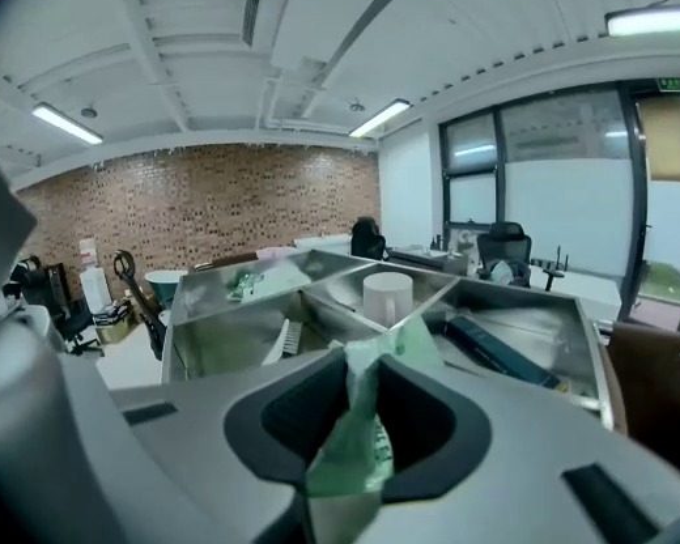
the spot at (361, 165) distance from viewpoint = 11.5 ft
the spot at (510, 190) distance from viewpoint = 6.0 ft
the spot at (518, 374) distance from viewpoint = 0.6 ft
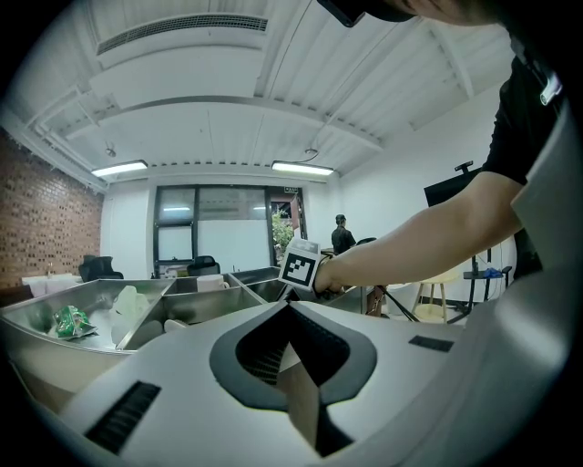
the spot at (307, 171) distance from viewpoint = 8.1 ft
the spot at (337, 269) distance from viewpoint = 0.8 ft
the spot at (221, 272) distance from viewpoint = 8.7 ft
